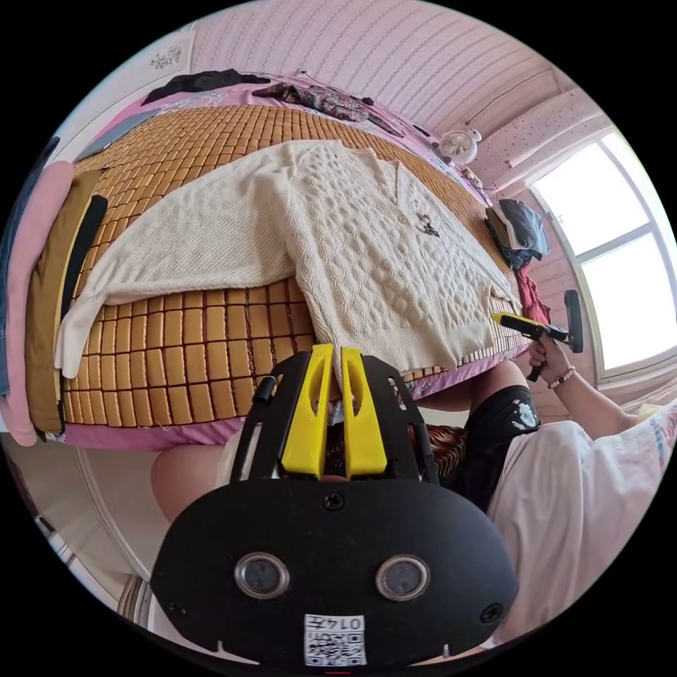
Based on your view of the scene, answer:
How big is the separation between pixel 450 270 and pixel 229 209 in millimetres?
387

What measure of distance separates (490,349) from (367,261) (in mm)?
345

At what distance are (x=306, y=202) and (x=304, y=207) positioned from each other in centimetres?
1.4

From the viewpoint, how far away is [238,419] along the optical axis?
17.2 cm

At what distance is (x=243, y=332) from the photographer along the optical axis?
0.18 m

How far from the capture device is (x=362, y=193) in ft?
0.96

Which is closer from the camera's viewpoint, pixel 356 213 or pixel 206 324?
pixel 206 324

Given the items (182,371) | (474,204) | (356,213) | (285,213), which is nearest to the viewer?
(182,371)

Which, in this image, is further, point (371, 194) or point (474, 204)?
point (474, 204)

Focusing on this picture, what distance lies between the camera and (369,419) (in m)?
0.08

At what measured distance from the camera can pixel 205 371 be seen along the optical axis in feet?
0.52

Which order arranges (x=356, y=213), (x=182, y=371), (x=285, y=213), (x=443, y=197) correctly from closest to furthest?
1. (x=182, y=371)
2. (x=285, y=213)
3. (x=356, y=213)
4. (x=443, y=197)

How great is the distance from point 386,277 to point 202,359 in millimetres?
241

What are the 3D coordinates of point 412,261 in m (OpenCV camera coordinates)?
(0.116, -0.134, 0.293)

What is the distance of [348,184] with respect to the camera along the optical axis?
0.29 meters

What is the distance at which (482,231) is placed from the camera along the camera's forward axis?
0.57 m

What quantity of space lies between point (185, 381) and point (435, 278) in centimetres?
38.1

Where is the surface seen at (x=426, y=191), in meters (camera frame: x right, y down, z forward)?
(0.237, -0.421, 0.419)

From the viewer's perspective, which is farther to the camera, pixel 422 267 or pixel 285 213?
pixel 422 267

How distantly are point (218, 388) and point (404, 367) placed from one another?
0.21 metres

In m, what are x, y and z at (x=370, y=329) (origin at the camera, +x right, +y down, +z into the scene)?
(0.036, -0.018, 0.234)

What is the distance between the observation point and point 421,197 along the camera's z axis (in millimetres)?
398

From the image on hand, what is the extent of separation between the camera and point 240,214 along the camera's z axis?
19.3cm
